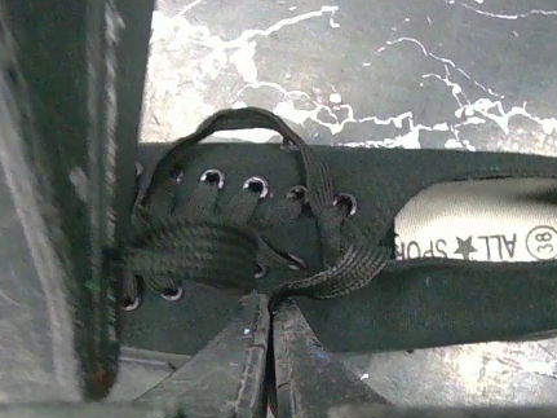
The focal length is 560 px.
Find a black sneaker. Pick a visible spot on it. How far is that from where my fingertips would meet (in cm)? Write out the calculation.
Where the fingertips would meet: at (270, 309), depth ≈ 14.9 cm
Black sneaker: at (447, 231), depth ≈ 20.9 cm
Ahead = object depth − fingertip depth = 20.9 − 14.9 = 6.0 cm
Right of the fingertips ≈ 6.5 cm
Down from the fingertips ≈ -2.2 cm
Total distance = √(ahead² + right² + down²) = √(6.0² + 6.5² + (-2.2)²) = 9.1 cm
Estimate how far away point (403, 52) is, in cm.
24.5
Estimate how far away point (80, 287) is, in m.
0.077
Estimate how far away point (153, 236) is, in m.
0.195
